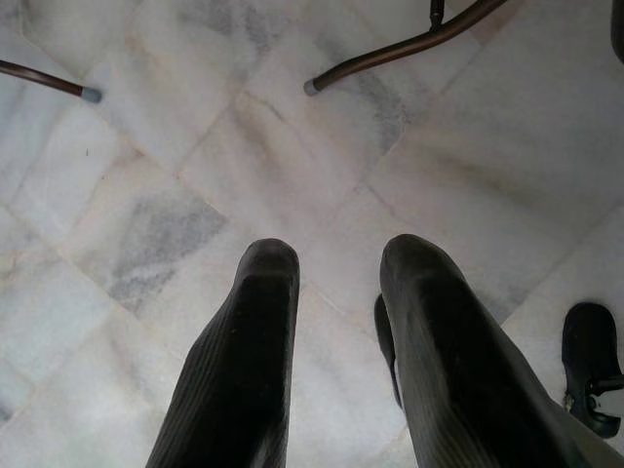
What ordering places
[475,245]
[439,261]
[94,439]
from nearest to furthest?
1. [439,261]
2. [475,245]
3. [94,439]

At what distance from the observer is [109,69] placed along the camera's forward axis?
2.467ft

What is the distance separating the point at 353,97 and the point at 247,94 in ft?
0.619

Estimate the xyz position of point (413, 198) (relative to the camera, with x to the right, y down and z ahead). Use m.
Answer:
(0.160, -0.058, 0.653)

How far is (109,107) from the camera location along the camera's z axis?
2.447 ft

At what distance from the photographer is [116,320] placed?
72.2 cm

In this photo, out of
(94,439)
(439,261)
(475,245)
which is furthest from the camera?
(94,439)

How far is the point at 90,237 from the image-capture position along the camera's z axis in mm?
738

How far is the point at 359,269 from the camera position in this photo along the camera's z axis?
2.163ft

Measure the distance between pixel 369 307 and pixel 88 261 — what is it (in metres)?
0.522

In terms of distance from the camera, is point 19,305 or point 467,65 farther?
point 19,305

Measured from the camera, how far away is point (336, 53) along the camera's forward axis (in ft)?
2.248

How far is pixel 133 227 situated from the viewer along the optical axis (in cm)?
72.5

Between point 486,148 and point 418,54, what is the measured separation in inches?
7.65

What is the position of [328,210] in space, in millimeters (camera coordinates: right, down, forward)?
(20, -40, 673)

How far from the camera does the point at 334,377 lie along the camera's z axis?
0.658 metres

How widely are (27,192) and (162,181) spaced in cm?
28.3

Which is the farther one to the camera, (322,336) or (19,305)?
(19,305)

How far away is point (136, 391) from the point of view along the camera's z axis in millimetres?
711

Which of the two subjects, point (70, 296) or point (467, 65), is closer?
point (467, 65)

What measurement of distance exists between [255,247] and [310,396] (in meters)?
0.629

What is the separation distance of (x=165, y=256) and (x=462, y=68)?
60.3 centimetres

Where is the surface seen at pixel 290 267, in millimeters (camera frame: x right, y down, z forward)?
(-6, 7, 85)
